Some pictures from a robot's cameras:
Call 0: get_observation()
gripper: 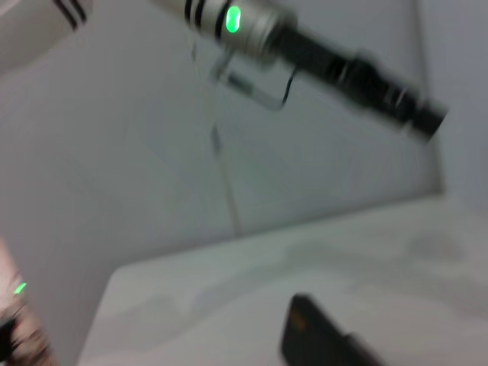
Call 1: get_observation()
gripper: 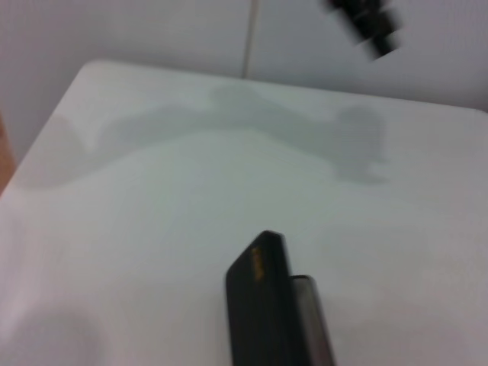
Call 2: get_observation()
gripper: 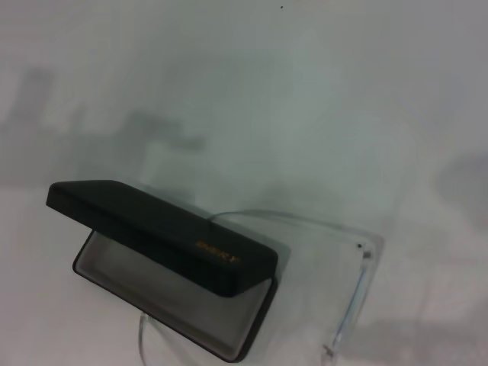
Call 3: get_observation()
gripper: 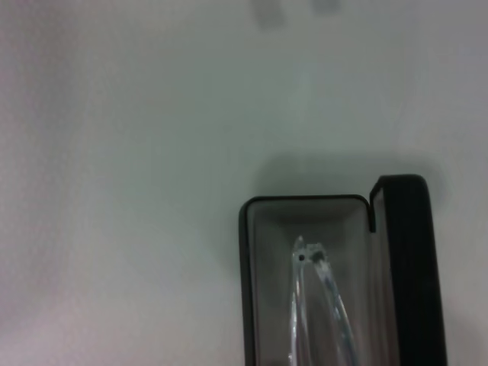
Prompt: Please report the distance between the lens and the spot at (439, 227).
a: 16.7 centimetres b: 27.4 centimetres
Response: b

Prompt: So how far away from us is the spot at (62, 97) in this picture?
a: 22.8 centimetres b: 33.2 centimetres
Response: a

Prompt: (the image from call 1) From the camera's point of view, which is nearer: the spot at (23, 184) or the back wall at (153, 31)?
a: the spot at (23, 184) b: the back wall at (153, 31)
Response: a

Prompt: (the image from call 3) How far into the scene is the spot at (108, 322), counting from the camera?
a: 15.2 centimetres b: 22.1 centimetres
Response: b

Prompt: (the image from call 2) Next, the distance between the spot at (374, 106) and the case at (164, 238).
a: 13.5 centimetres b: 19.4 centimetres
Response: b

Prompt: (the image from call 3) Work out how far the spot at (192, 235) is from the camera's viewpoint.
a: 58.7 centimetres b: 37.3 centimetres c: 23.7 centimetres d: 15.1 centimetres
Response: c

